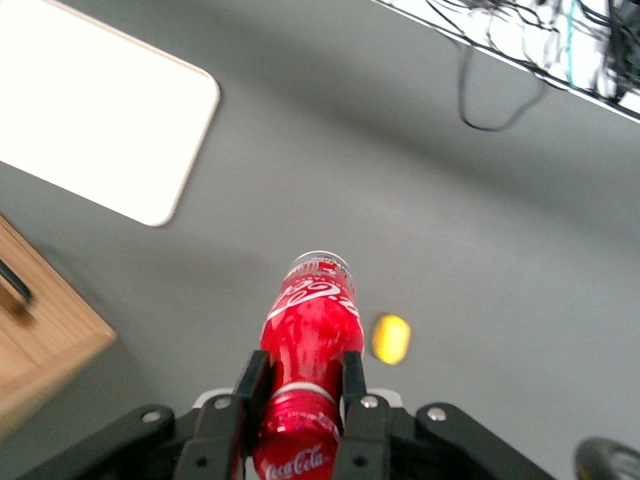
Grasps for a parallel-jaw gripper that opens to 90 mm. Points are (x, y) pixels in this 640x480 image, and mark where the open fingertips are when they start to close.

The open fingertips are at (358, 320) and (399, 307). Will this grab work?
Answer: No

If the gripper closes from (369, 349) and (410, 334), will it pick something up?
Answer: Yes

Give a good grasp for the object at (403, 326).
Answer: [[370, 331], [409, 339]]

